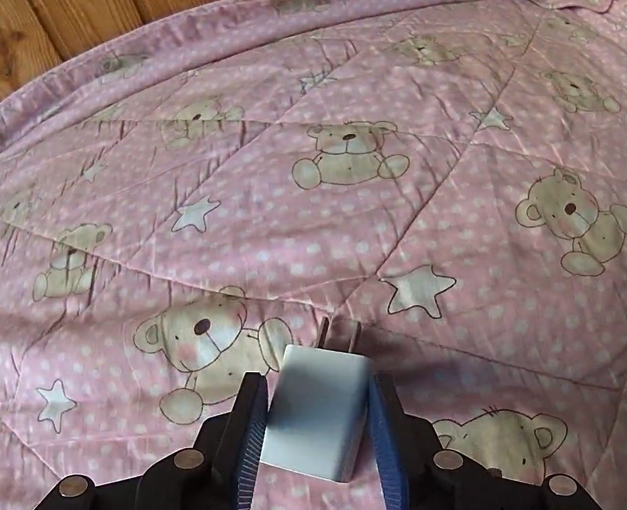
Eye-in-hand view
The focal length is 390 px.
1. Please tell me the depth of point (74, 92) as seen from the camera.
Depth: 314 mm.
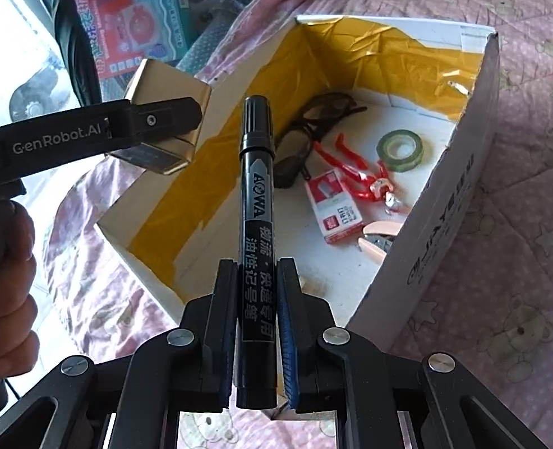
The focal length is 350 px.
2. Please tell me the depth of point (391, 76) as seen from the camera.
Depth: 330 mm.
